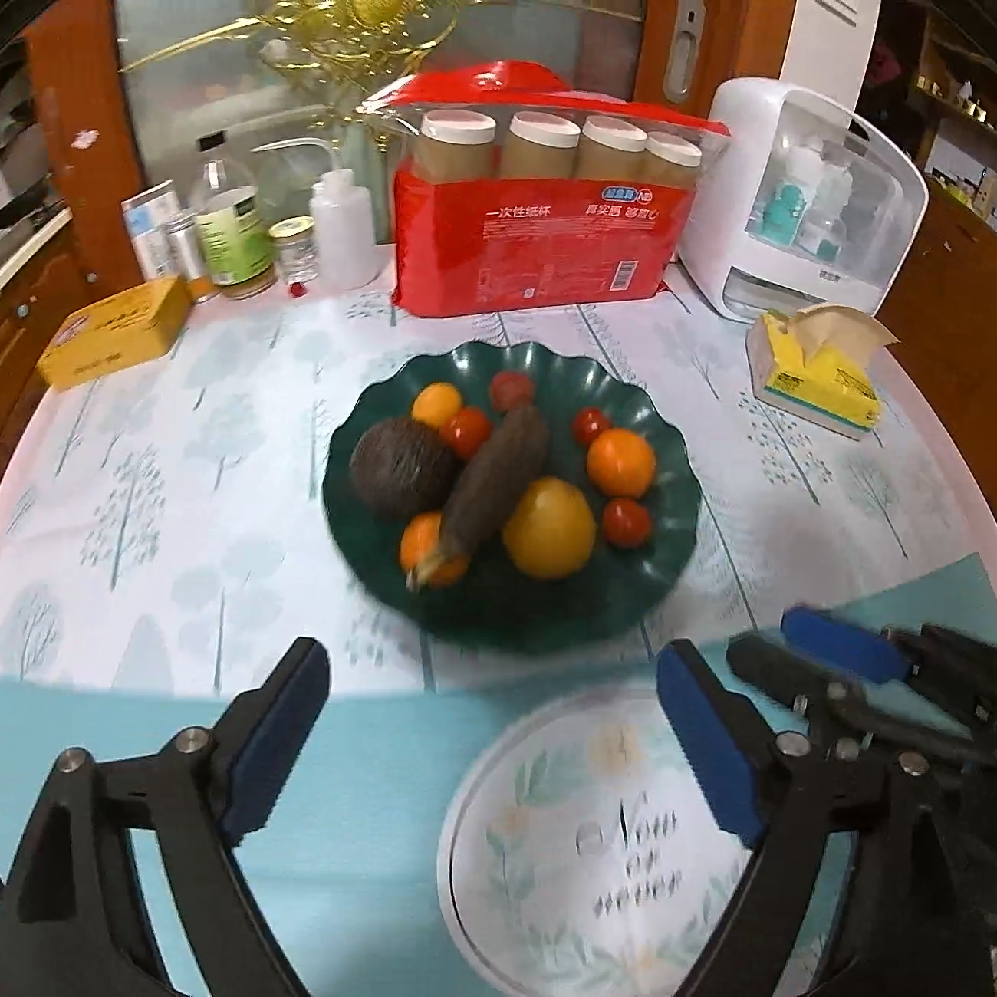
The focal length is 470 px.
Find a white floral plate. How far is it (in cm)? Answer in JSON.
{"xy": [567, 843], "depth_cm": 20.0}
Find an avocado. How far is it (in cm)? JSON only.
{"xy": [398, 468], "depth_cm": 24.7}
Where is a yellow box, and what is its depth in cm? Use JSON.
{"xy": [113, 333], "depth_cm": 34.0}
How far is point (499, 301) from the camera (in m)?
0.405
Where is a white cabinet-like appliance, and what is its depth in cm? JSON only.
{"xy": [797, 206], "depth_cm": 36.9}
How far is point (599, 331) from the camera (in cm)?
41.4
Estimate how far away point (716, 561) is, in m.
0.291
